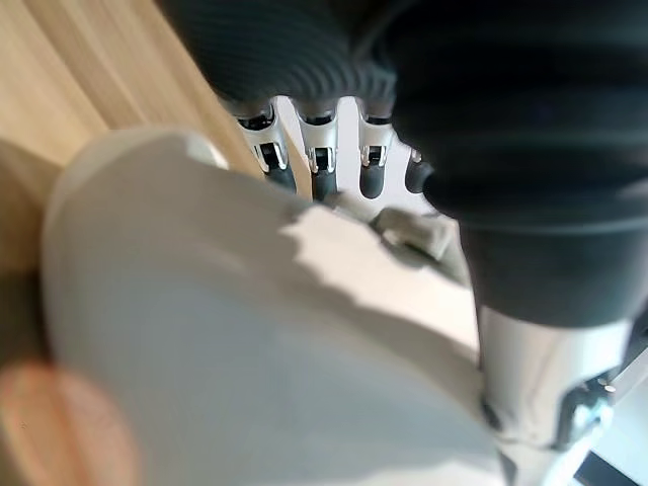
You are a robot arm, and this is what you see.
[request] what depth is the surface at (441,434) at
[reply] ~6.2 cm.
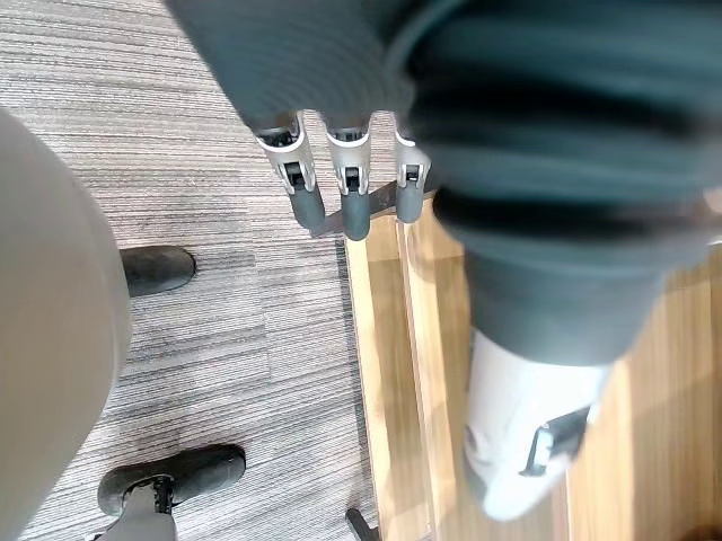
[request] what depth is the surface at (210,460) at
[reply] ~49.0 cm.
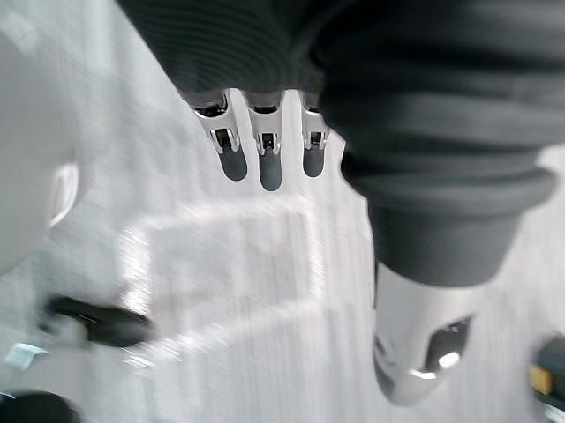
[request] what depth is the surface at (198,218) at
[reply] ~55.9 cm.
